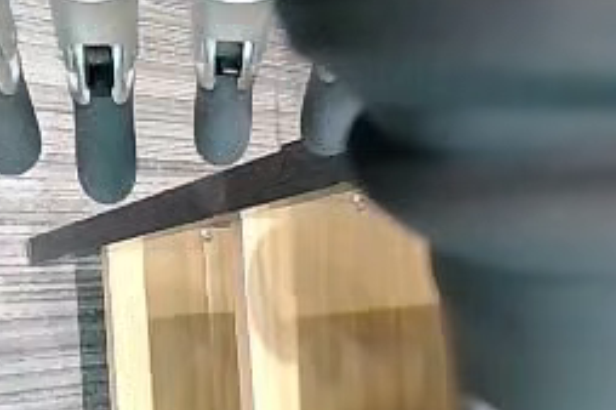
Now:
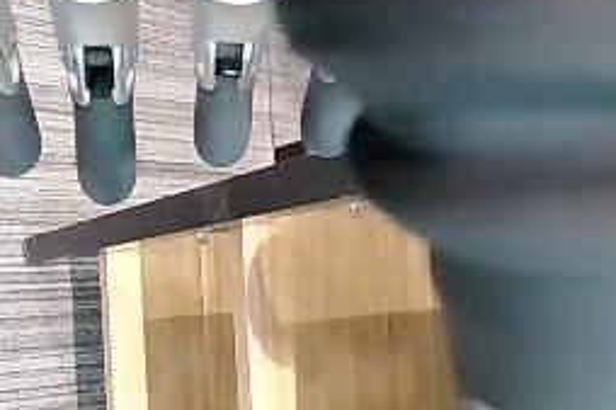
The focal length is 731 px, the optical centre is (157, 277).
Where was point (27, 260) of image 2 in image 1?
[30, 261]
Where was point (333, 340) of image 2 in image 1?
[339, 336]
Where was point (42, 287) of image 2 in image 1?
[46, 288]
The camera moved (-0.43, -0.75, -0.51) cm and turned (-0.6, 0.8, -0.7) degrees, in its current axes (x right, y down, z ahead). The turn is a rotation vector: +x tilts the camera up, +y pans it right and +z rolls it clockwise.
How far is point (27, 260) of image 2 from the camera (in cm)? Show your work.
Match in image 1: (30, 261)
Lens distortion: small
Corrected for the turn = (30, 261) rotated by (0.6, -0.8, 0.7) degrees = (20, 252)
Parallax in y = 252 - 260 = -8 px, too small to triangulate
Estimated depth ≈ 63.3 cm
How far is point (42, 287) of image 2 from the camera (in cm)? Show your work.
Match in image 1: (46, 288)
Lens distortion: small
Corrected for the turn = (46, 288) rotated by (0.6, -0.8, 0.7) degrees = (35, 279)
Parallax in y = 279 - 287 = -8 px, too small to triangulate
Estimated depth ≈ 64.2 cm
